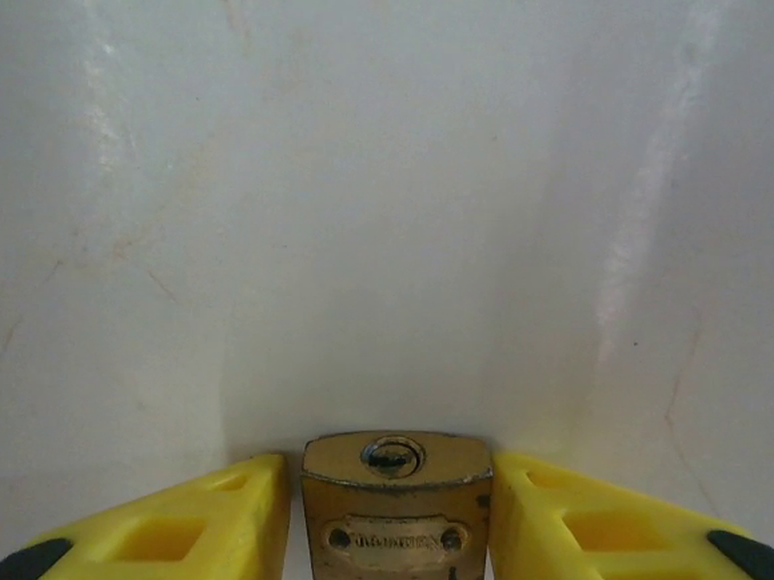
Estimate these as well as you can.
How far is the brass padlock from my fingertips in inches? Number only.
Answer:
0.6
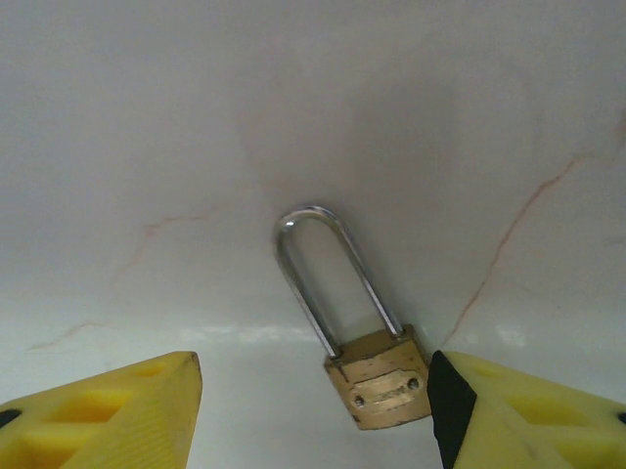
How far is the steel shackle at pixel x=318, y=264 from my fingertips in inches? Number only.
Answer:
1.4
